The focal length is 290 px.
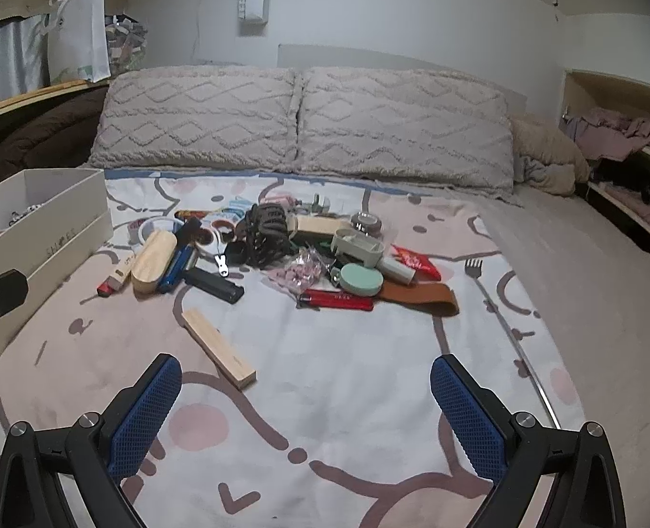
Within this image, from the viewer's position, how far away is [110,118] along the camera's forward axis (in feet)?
2.113

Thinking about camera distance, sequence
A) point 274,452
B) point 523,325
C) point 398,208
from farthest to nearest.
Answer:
point 398,208, point 523,325, point 274,452

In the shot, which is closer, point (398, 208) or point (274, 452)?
point (274, 452)

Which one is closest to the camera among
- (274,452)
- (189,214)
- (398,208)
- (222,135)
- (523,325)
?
(274,452)

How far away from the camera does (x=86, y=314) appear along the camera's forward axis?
24.8cm

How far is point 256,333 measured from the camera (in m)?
0.264

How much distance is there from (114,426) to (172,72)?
3.256ft

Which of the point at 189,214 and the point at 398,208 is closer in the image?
the point at 189,214

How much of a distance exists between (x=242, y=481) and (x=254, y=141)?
740 mm

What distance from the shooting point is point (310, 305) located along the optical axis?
0.305 meters

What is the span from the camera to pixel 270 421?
0.190 metres

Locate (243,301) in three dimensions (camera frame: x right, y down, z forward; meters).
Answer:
(-0.085, 0.039, 0.299)

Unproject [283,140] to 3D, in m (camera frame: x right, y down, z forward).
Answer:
(-0.108, -0.330, 0.736)

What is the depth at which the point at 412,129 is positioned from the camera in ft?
2.370

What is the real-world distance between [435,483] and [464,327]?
0.173 m

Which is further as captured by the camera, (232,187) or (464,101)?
(464,101)

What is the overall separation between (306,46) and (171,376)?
1.308m

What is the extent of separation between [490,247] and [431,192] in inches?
11.97

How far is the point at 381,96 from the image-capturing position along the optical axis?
0.731 m

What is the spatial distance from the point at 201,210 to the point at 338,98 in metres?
0.526

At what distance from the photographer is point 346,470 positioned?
0.162 metres

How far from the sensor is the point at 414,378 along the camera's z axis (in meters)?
0.233

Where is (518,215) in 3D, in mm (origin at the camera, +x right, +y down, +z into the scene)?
(502, -127, 636)
